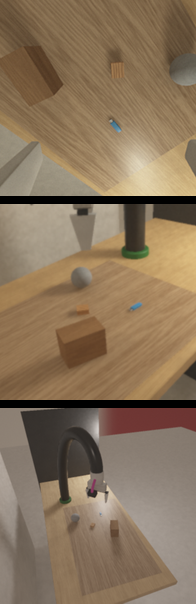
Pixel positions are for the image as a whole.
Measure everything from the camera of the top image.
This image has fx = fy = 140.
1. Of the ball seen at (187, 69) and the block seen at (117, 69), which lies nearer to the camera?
The ball.
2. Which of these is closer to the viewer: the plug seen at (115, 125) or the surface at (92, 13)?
The surface at (92, 13).
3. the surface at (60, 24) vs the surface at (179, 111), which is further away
The surface at (179, 111).
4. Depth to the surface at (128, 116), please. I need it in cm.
31 centimetres.
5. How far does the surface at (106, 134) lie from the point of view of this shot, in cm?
32 centimetres.
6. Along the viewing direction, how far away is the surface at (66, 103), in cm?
30 centimetres.
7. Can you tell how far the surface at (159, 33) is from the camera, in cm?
24 centimetres.
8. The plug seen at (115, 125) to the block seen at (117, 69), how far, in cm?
12 centimetres.
